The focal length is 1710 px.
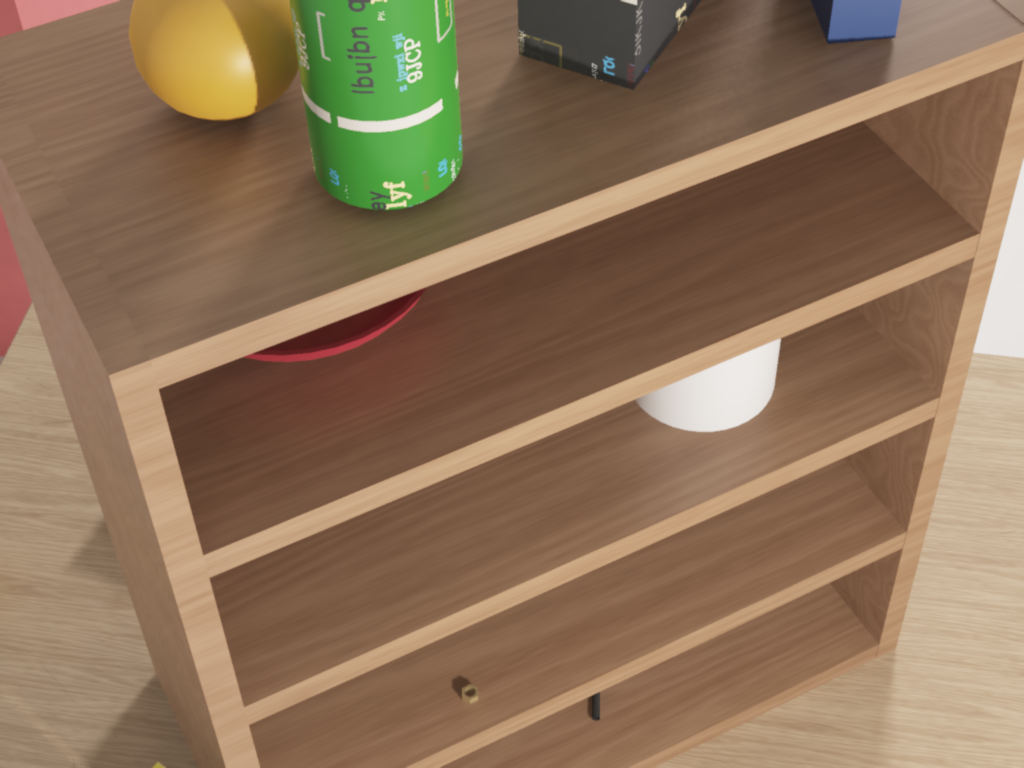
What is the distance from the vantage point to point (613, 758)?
116.2 cm

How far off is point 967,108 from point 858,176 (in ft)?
0.270

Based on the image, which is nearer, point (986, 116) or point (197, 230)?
point (197, 230)

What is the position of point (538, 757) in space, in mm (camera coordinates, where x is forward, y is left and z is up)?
(1164, -18, -255)

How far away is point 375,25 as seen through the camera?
0.665m

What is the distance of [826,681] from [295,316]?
0.642 meters

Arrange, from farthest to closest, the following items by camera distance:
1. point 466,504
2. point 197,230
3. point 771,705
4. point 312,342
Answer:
point 771,705 → point 466,504 → point 312,342 → point 197,230

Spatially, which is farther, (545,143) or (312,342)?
(312,342)

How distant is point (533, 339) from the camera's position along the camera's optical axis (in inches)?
34.44

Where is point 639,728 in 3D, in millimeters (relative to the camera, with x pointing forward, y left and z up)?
(1177, -88, -237)

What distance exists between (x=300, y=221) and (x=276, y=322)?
0.184 feet

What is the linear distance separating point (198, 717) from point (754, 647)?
0.429m

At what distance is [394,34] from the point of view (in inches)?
26.39

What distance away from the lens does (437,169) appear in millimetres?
733

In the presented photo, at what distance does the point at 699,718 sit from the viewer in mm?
1181

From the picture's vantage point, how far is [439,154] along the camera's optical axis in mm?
728

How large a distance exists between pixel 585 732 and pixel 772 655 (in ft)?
0.484

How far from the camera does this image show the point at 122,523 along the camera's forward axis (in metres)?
0.951

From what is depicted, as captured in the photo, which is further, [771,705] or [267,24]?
[771,705]

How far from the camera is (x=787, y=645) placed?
1.219 m

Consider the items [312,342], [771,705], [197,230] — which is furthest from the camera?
[771,705]

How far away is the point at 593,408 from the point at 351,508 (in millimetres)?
133

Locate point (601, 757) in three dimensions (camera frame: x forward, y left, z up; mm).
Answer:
(1163, -61, -254)
